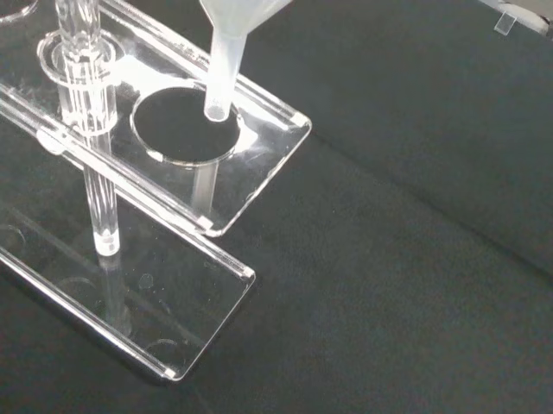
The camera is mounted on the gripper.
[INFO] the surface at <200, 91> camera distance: 0.24 m
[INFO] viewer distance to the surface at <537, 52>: 0.64 m
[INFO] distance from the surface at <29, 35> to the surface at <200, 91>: 0.08 m
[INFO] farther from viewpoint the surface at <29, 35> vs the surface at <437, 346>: The surface at <437, 346>
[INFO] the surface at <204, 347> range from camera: 0.37 m
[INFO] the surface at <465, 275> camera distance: 0.44 m
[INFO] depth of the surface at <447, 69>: 0.59 m
